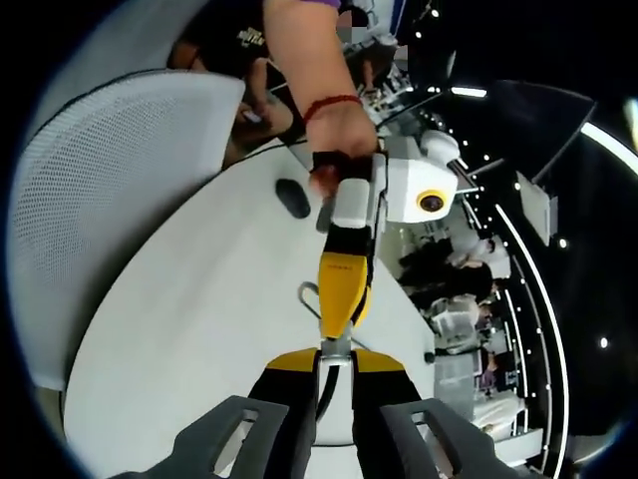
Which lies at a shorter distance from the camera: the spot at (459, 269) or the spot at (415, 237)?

Should be the spot at (459, 269).

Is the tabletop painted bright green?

No, the tabletop is white.

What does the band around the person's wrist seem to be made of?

Red cord or string.

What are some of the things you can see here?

A white table, a computer mouse, a hand, a yellow and black gripper, people and ceiling lights.

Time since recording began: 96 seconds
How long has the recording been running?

96 seconds.

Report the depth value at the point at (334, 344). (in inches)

The point at (334, 344) sits about 4 inches away.

